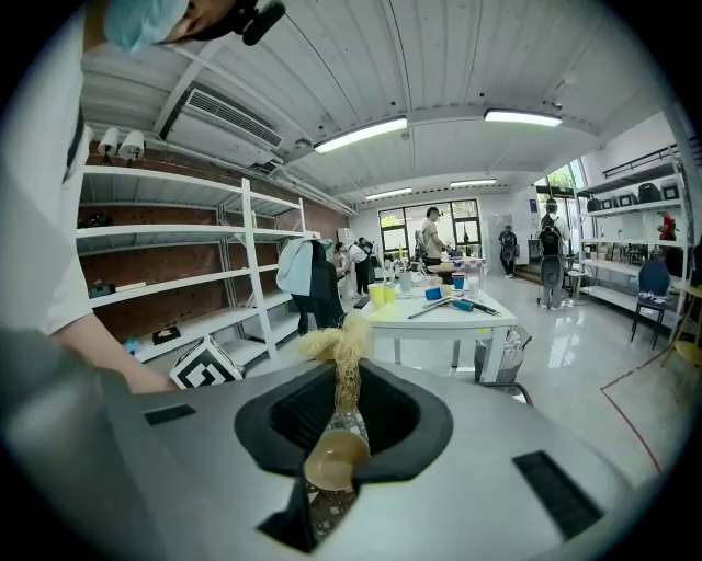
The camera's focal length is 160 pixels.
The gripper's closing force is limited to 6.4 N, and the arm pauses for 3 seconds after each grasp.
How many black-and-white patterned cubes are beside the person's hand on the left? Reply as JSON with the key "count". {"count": 1}
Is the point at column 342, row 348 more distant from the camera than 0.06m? yes
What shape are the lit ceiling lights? They are long, narrow rectangles.
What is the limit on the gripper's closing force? The closing force is limited to 6.4 N.
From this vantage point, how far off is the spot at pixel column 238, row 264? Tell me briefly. Estimated at 1.96m.
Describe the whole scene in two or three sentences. A gripper holds a tangle of pale, stringy fibres in a bright room with a glossy floor and a brick wall. Metal shelves line the sides, and a white table with cups and other items stands in the middle. Several people are in the background, and someone in a face mask is close to the camera on the left.
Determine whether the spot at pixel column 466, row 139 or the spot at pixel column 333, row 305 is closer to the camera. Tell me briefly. Should be the spot at pixel column 333, row 305.
